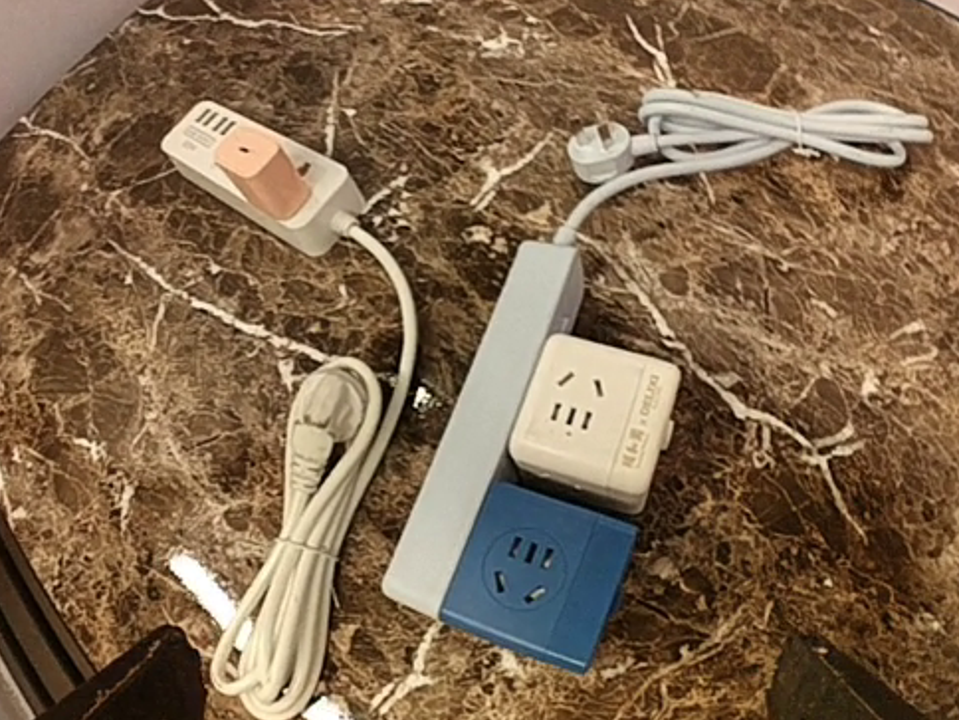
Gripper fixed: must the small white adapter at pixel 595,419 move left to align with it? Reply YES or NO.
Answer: YES
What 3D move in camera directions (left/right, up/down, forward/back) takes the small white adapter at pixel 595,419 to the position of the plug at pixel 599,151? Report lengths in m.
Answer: 0.020 right, 0.133 up, 0.101 forward
